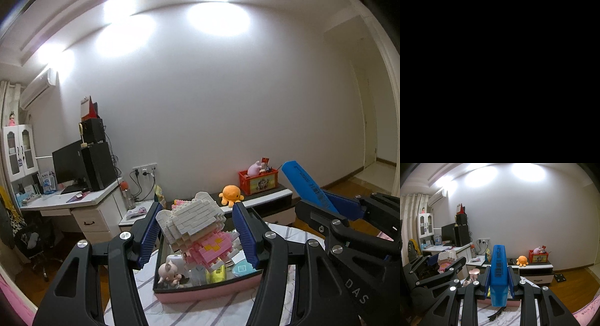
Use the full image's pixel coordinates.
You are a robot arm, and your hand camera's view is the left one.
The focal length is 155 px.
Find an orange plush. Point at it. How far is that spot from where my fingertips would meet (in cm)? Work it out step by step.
Where the fingertips would meet: pixel (195, 205), depth ≈ 13.1 cm
Orange plush: pixel (231, 196), depth ≈ 114.4 cm
Forward = object depth - fingertip depth = 114.4 - 13.1 = 101.3 cm
Right of the fingertips ≈ 27.2 cm
Down from the fingertips ≈ 20.1 cm
Total distance = sqrt(forward^2 + right^2 + down^2) = sqrt(101.3^2 + 27.2^2 + 20.1^2) = 106.8 cm
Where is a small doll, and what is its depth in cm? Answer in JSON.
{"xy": [169, 271], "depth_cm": 23.9}
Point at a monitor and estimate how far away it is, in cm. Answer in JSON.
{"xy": [72, 165], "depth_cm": 113.5}
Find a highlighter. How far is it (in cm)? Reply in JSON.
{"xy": [309, 189], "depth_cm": 10.0}
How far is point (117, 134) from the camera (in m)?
1.273
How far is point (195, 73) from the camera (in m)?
1.211
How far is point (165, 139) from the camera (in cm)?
131.6
